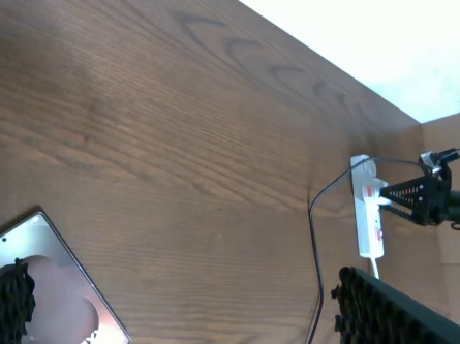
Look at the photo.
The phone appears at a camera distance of thirty-two centimetres.
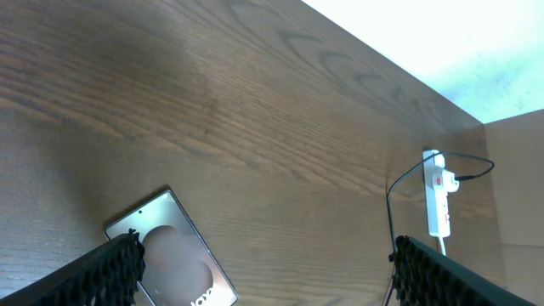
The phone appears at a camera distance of thirty-two centimetres.
